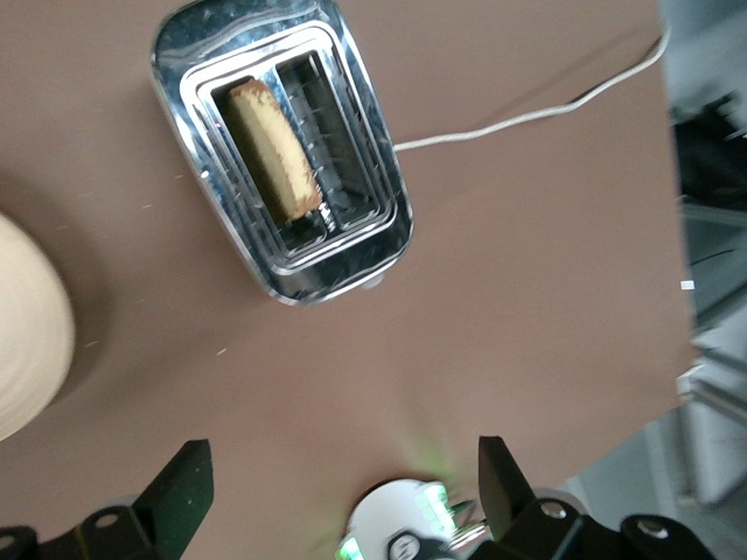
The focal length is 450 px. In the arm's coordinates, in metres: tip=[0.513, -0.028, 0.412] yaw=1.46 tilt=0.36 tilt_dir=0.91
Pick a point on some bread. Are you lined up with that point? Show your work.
Bread: pixel (271, 151)
Going straight down, the gripper lands at: (275, 275)
Gap right in the image ≈ 0.002 m
Gap up in the image ≈ 0.101 m
Image right, in the arm's axes = (cos(yaw), sin(yaw)) = (cos(1.46), sin(1.46)) = (0.111, 0.994)
Image up, in the arm's axes = (-sin(yaw), cos(yaw)) = (-0.994, 0.111)
Move = gap right * image right + gap up * image up = 0.002 * (0.111, 0.994) + 0.101 * (-0.994, 0.111) = (-0.100, 0.013) m
Target = tip + move = (0.513, -0.028) + (-0.100, 0.013) = (0.413, -0.015) m
Length of the move = sqrt((-0.100)^2 + 0.013^2) = 0.101 m
Lined up (within 0.02 m)? 0.101 >= 0.02, so no
